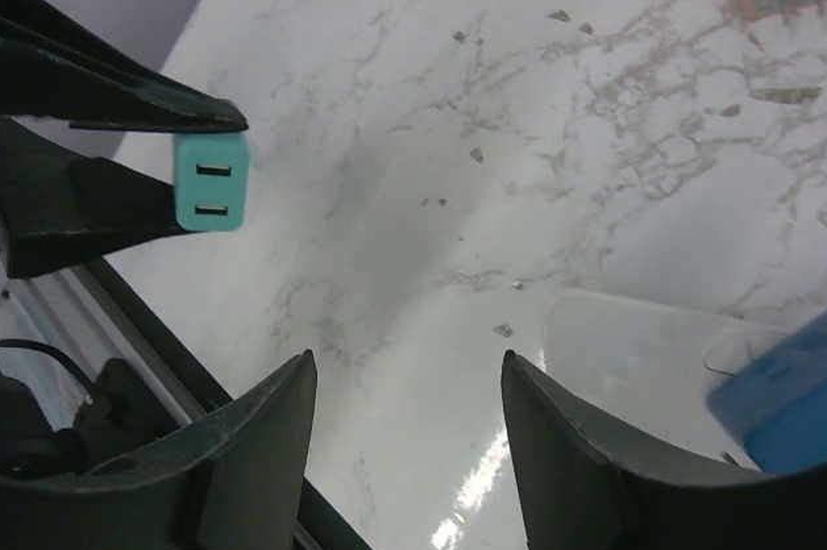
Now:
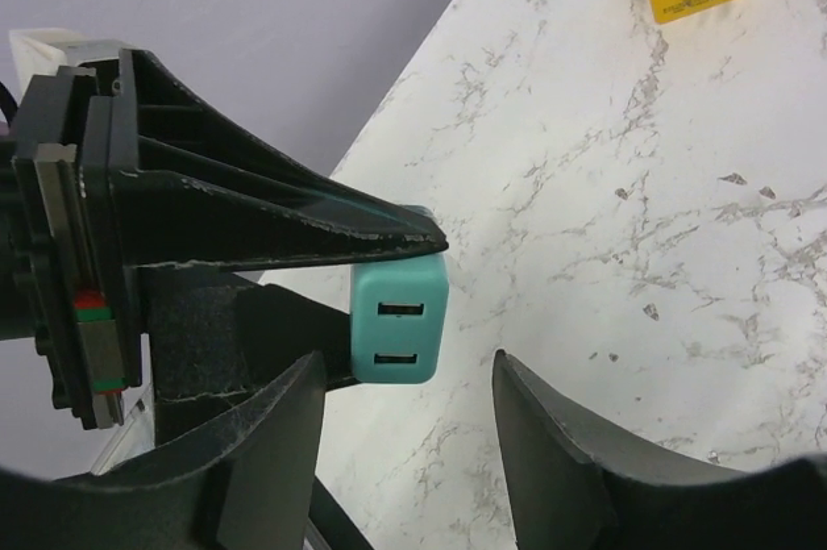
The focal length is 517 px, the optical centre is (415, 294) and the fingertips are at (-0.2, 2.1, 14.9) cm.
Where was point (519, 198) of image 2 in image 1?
[365, 47]
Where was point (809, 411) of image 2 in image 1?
[597, 235]
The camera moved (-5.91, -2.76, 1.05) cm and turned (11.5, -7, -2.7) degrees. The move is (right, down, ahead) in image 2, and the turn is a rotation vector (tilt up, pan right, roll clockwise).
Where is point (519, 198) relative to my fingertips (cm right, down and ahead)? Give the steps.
Match in image 1: (365, 47)
Lens distortion: small
With the camera's turn undone = (365, 47) rotated by (-11.5, 7, 2.7) degrees = (438, 165)
Parallax in x = 438 - 519 = -81 px
Pixels from centre = 438 - 415 = 23 px
Depth = (focal length * move right - pixels from centre * move ahead) / parallax = (517 * (-5.91) - 23 * 1.05) / (-81) = (-3055.47 - 24.15) / (-81) = -3079.62 / (-81) = 38.0 cm
Right of the camera = (x - centre x) * depth / focal length = (519 - 415) * 38.0 / 517 = 7.6 cm
Down from the camera = (y - centre y) * depth / focal length = (198 - 294) * 38.0 / 517 = -7.1 cm
Offset = (right, down, depth) - fingertips = (7.6, -7.1, 38.0) - (-0.2, 2.1, 14.9) = (7.8, -9.2, 23.1) cm
Between the fingers? no
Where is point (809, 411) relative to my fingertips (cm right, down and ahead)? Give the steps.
Match in image 1: (597, 235)
Lens distortion: small
With the camera's turn undone = (597, 235) rotated by (-11.5, 7, 2.7) degrees = (672, 350)
Parallax in x = 672 - 809 = -137 px
Pixels from centre = 672 - 415 = 257 px
Depth = (focal length * move right - pixels from centre * move ahead) / parallax = (517 * (-5.91) - 257 * 1.05) / (-137) = (-3055.47 - 269.85) / (-137) = -3325.32 / (-137) = 24.3 cm
Right of the camera: about 18.8 cm
Down from the camera: about 5.6 cm
Offset = (right, down, depth) - fingertips = (18.8, 5.6, 24.3) - (-0.2, 2.1, 14.9) = (19.0, 3.5, 9.4) cm
Between the fingers? no
